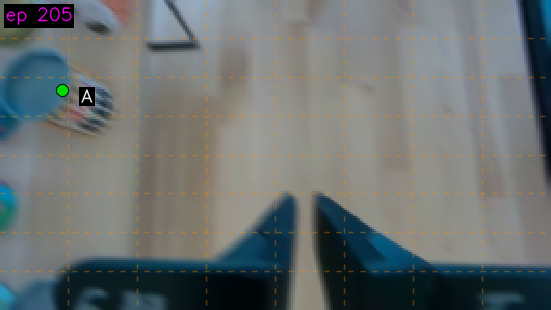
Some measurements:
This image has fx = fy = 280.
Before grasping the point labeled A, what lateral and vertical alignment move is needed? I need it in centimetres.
Left 19.4 cm, up 2.9 cm
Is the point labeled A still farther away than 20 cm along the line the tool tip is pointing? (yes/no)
No
